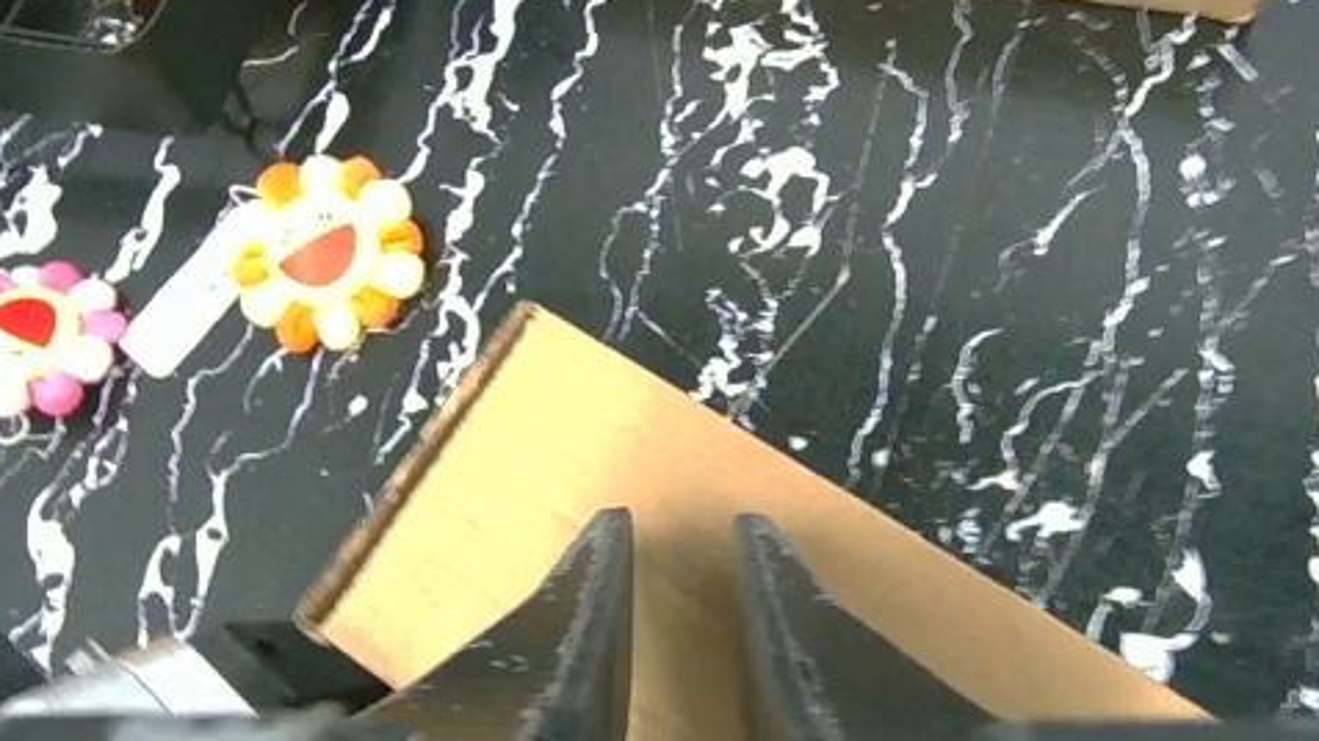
Would the flower toy at pixel <330, 264> mostly fit inside a crop of the image's right half?
Answer:
no
Which of the image's two halves, right or left, should you print if you want the flower toy at pixel <330, 264> in the print?
Answer:
left
